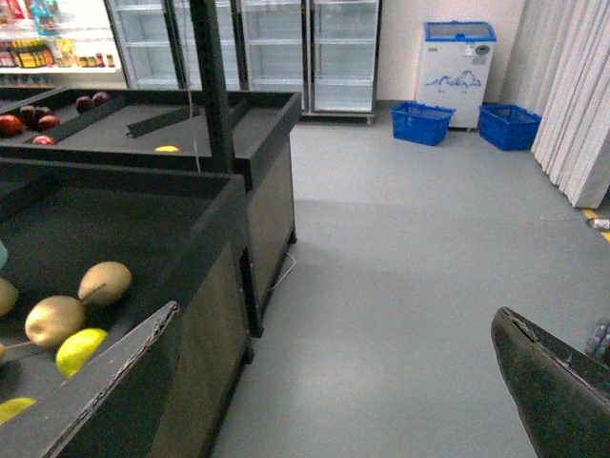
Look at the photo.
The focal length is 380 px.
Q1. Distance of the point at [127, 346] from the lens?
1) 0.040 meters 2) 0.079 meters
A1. 2)

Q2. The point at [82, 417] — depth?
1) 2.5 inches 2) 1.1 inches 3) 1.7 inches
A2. 1)

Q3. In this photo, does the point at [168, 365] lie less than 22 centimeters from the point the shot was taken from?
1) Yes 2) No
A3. 1)

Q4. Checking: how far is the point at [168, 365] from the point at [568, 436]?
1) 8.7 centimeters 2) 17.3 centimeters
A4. 1)

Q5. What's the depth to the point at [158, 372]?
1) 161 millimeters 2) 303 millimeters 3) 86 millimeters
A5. 3)

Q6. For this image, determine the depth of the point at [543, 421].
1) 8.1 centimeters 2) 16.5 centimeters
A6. 1)

